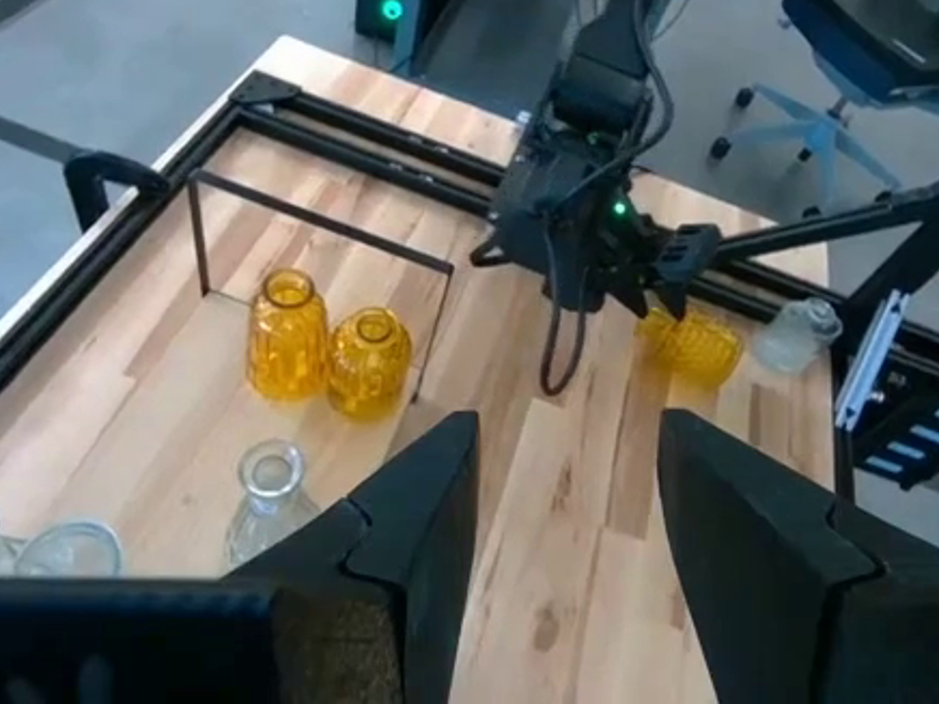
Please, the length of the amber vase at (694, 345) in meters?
I'd guess 0.101 m.
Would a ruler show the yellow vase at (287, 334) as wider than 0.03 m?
yes
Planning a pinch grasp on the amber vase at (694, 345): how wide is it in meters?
About 0.064 m across.
